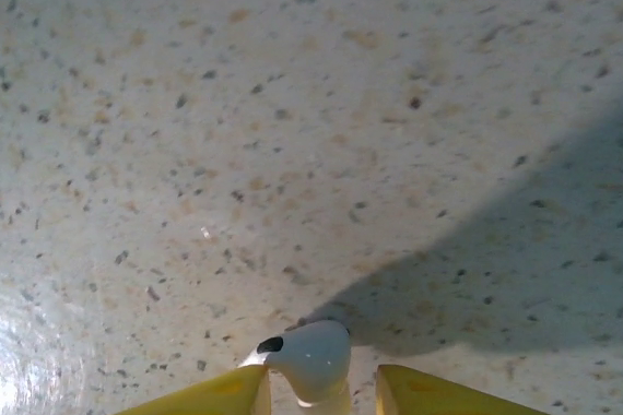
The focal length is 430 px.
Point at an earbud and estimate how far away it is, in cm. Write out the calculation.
Location: (313, 360)
Endpoints: (294, 391), (347, 328)
Apparent size = sqrt((347 - 294)^2 + (391 - 328)^2) = 82 px
Actual size: about 1.8 cm
Depth = focal length * actual size / apparent size = 430 * 1.8 / 82 = 9.4 cm
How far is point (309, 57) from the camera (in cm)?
7.8
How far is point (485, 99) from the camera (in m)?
0.07
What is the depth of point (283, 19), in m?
0.08
